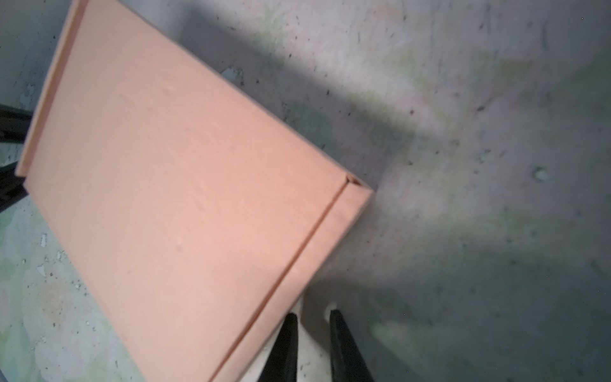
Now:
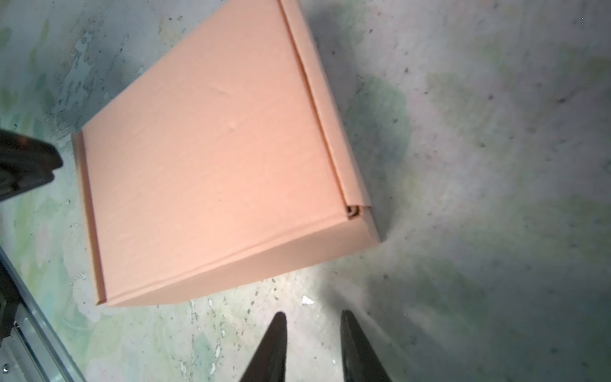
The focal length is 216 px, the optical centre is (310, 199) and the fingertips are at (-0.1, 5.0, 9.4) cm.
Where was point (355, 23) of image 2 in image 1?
[275, 49]
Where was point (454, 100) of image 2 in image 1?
[377, 119]
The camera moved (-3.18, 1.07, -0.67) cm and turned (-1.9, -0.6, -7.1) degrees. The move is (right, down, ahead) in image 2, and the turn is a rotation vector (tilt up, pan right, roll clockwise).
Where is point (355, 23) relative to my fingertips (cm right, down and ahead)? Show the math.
Match in image 1: (275, 49)
Lens distortion: small
Without the rotation = (275, 49) rotated by (1.9, 0.6, 7.1) degrees = (296, 35)
Shift in x = 296 - 355 = -59 px
Pixels from centre = 296 - 310 = -14 px
Depth = (focal length · move right - pixels from centre · move ahead) / shift = (216 · (-3.18) - (-14) · (-0.67)) / (-59) = (-686.88 - 9.38) / (-59) = -696.26 / (-59) = 11.8 cm
Right of the camera ≈ 2.5 cm
Down from the camera ≈ -9.0 cm
From the fingertips = (right, down, depth) - fingertips = (2.5, -9.0, 11.8) - (-0.1, 5.0, 9.4) = (2.6, -14.0, 2.4) cm
If I closed now, would that point be between the fingertips? no
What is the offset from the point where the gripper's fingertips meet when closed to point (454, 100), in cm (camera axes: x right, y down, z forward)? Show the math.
Match in image 1: (377, 119)
Lens distortion: small
Without the rotation = (377, 119) rotated by (1.9, 0.6, 7.1) degrees = (390, 120)
Shift in x = 390 - 454 = -64 px
Pixels from centre = 390 - 310 = 80 px
Depth = (focal length · move right - pixels from centre · move ahead) / shift = (216 · (-3.18) - 80 · (-0.67)) / (-64) = (-686.88 - (-53.6)) / (-64) = -633.28 / (-64) = 9.9 cm
Right of the camera ≈ 6.6 cm
Down from the camera ≈ -4.3 cm
From the fingertips = (right, down, depth) - fingertips = (6.6, -4.3, 9.9) - (-0.1, 5.0, 9.4) = (6.7, -9.3, 0.5) cm
If I closed now, would that point be between the fingertips? no
